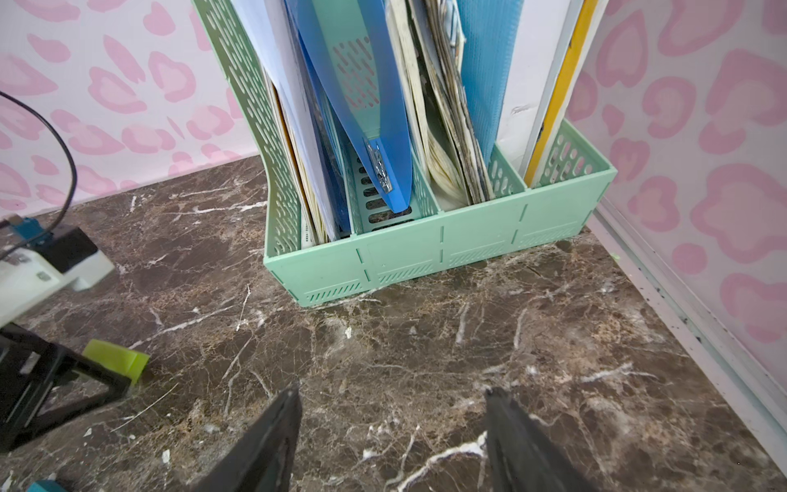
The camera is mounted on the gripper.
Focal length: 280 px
Which direction and how far sideways to align the fingertips with the lime-green block located at (121, 359)? -> Left 26.7 cm
Still short of the lime-green block located at (121, 359) after the jaws advance 20 cm straight ahead? -> No
